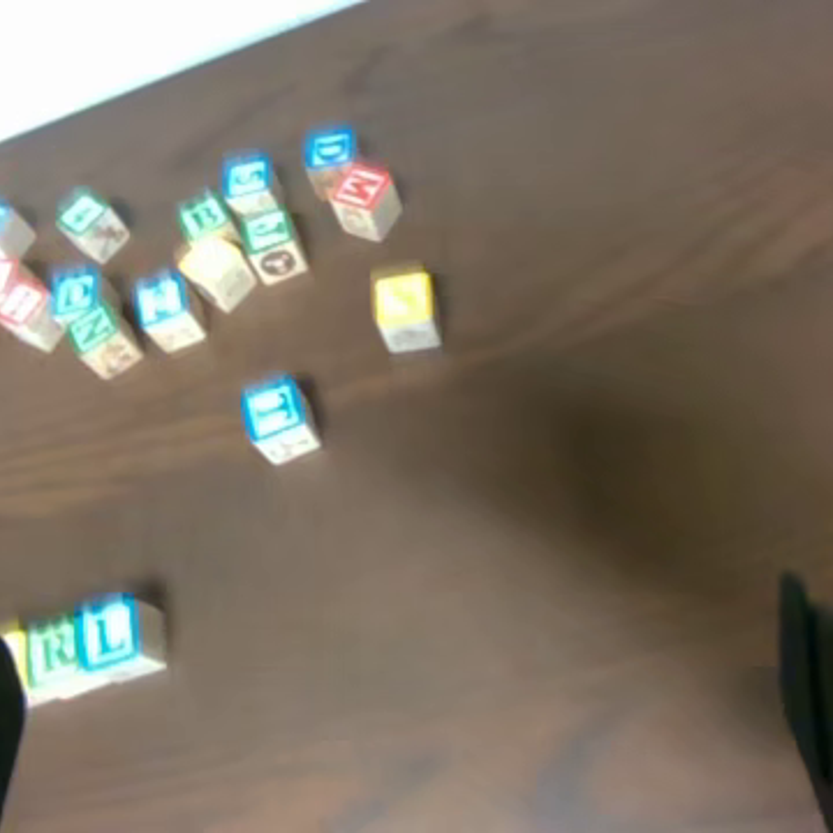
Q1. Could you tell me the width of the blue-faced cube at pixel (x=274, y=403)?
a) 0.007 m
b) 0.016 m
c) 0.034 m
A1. c)

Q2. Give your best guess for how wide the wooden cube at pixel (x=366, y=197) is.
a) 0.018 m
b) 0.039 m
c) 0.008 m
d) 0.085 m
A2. b)

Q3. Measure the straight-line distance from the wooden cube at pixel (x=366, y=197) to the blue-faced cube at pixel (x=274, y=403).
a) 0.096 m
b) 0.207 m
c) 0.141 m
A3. c)

